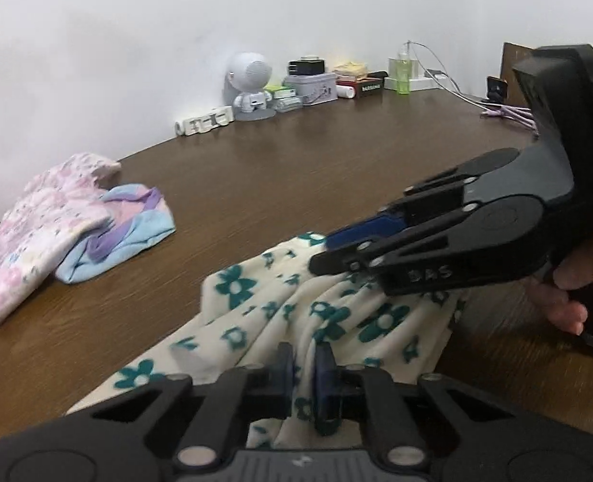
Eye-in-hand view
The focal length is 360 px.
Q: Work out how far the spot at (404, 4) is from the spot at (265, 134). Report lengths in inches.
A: 29.1 in
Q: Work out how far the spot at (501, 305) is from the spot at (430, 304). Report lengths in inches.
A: 3.2 in
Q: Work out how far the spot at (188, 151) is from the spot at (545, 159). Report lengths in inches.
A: 19.5 in
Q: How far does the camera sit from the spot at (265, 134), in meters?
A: 0.566 m
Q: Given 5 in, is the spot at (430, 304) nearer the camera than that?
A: No
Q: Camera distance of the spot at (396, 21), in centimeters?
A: 89.2 cm
